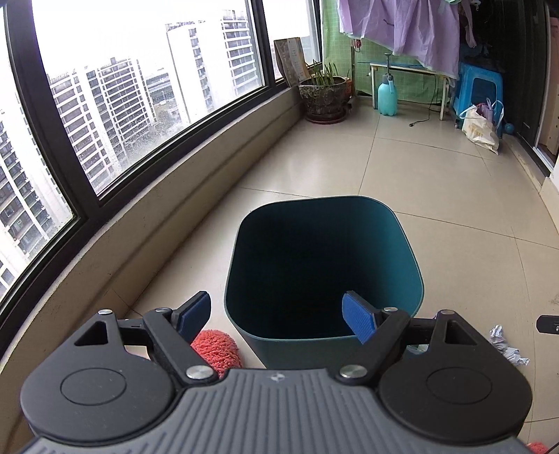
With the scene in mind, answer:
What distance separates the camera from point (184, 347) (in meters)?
0.070

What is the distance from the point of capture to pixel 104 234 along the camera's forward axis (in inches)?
21.18

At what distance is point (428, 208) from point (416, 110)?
1117 mm

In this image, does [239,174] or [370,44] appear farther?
[370,44]

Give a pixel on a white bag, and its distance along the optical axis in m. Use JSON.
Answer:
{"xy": [480, 129], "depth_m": 0.979}

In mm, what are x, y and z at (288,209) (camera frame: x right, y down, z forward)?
(17, -36, 386)

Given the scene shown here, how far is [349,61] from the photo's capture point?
1433 mm

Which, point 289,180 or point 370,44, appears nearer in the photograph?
point 289,180

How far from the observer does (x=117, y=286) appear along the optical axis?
1.931 ft

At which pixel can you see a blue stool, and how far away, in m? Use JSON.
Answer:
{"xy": [479, 87], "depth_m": 1.010}

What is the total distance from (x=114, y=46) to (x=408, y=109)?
66.95 inches

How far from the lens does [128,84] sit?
58.6cm

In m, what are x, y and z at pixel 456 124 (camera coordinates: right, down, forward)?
(1.101, -0.670, 1.220)

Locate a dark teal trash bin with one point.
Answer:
(401, 244)

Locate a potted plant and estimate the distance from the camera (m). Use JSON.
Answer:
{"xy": [322, 94], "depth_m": 1.264}

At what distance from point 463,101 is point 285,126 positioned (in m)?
1.121

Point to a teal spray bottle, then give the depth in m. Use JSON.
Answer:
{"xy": [388, 94], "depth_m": 1.315}

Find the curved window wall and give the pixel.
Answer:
[139, 217]

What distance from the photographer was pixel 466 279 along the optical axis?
55.0cm

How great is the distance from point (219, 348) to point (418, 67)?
1687 mm

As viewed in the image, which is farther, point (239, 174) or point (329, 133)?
point (329, 133)

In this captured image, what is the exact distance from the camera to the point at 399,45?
1.054 metres

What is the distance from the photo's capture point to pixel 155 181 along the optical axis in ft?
2.260
